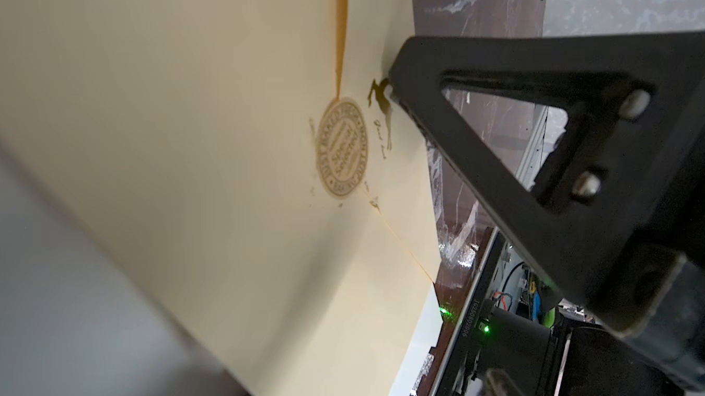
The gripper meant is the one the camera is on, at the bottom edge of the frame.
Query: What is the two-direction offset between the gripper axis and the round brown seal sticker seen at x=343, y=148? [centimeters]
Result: The gripper should go 1.1 centimeters left and 5.2 centimeters up.
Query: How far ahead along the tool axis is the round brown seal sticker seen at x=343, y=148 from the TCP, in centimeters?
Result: 3.6 centimeters forward.
